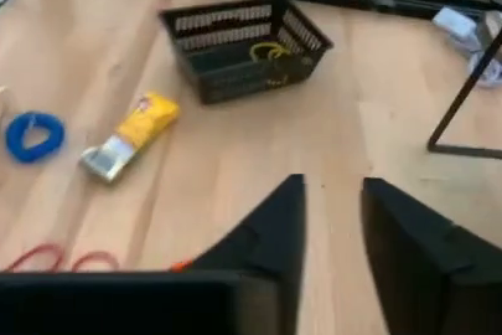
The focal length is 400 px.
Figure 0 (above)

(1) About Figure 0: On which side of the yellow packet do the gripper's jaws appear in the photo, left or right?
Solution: right
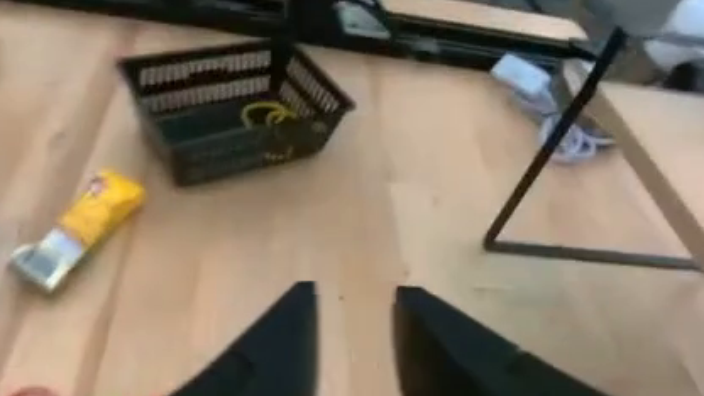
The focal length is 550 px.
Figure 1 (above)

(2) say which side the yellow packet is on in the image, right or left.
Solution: left
